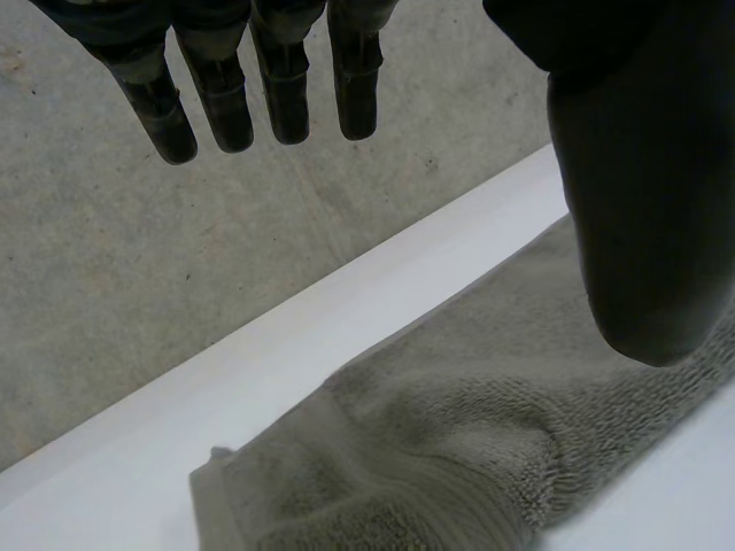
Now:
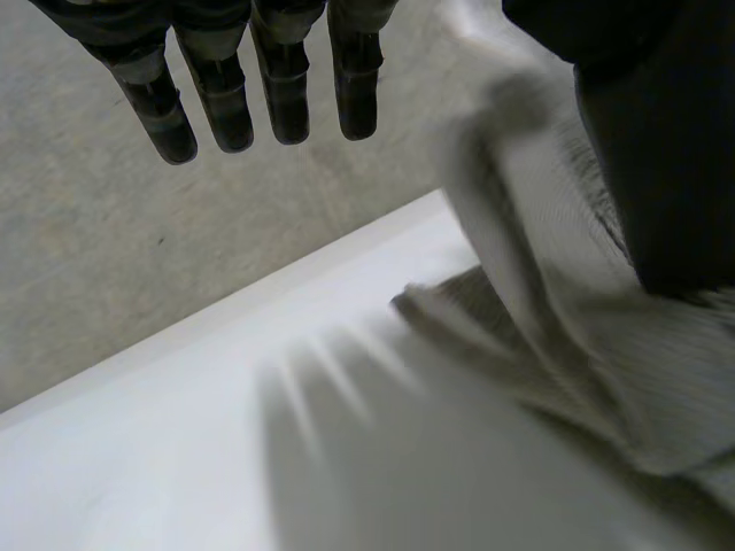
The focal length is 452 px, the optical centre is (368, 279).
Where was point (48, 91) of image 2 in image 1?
[87, 149]
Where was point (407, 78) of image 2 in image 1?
[394, 125]
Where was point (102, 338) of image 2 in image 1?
[137, 368]
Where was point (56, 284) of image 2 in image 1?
[95, 321]
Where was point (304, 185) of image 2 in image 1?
[311, 221]
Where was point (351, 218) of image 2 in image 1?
[352, 248]
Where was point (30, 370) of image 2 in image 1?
[72, 402]
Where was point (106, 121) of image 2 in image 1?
[137, 173]
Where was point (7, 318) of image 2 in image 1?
[50, 356]
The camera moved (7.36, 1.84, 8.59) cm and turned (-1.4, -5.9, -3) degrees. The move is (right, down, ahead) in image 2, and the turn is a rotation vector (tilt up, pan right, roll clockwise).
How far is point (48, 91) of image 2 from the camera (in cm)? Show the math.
Same point in image 1: (87, 149)
Lens distortion: small
With the camera's turn undone = (87, 149) rotated by (1.4, 5.9, 3) degrees = (153, 132)
Shift in x = 153 - 48 = 105 px
Pixels from centre = 153 - 368 = -215 px
Depth = (focal length * move right - pixels from centre * move ahead) / shift = (452 * 7.36 - (-215) * 8.59) / 105 = (3326.72 - (-1846.85)) / 105 = 5173.57 / 105 = 49.3 cm
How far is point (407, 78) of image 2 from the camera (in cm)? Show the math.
Same point in image 1: (394, 125)
Lens distortion: small
With the camera's turn undone = (394, 125) rotated by (1.4, 5.9, 3) degrees = (450, 113)
Shift in x = 450 - 407 = 43 px
Pixels from centre = 450 - 368 = 82 px
Depth = (focal length * move right - pixels from centre * move ahead) / shift = (452 * 7.36 - 82 * 8.59) / 43 = (3326.72 - 704.38) / 43 = 2622.34 / 43 = 61.0 cm
